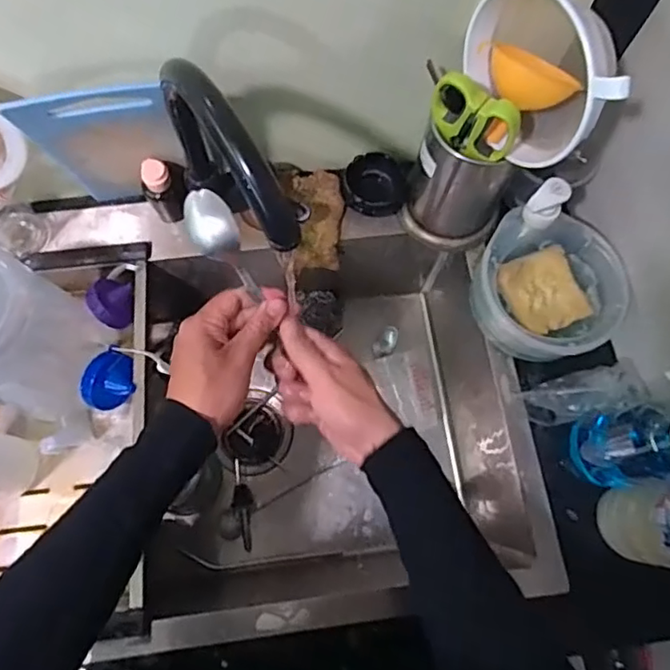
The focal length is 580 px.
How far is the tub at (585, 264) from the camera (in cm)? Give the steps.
Endpoints: (469, 287), (630, 286)
Actual span ~ 16.6 cm
Apparent span = sqrt((630 - 469)**2 + (287 - 286)**2) = 161 px
Distance from the camera = focal length * actual span / apparent span = 580 * 16.6 / 161 = 59.8 cm
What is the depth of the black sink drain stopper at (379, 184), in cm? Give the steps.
Endpoints: (341, 183), (408, 183)
Actual span ~ 7.7 cm
Apparent span = 408 - 341 = 67 px
Distance from the camera = focal length * actual span / apparent span = 580 * 7.7 / 67 = 66.7 cm
